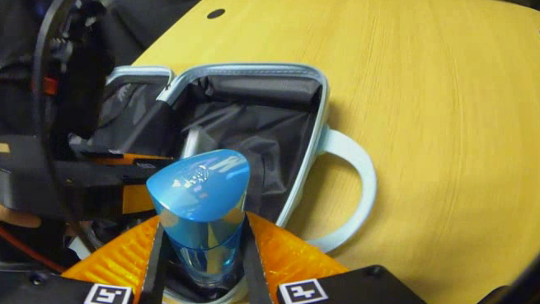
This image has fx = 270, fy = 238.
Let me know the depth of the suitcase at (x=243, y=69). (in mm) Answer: 357 mm
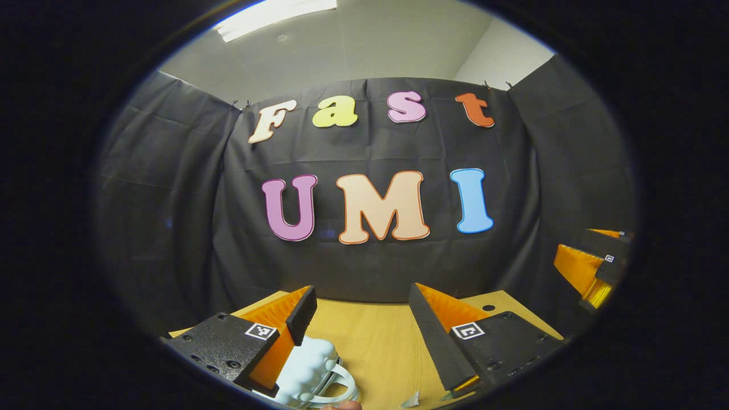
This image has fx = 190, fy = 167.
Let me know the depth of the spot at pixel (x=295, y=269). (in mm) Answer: 699 mm
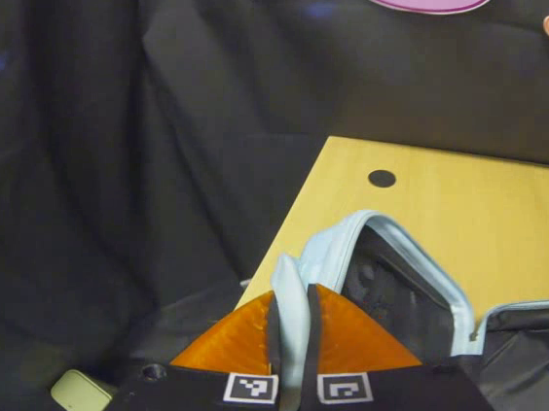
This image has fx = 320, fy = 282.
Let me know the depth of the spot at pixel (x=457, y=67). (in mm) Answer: 421 mm
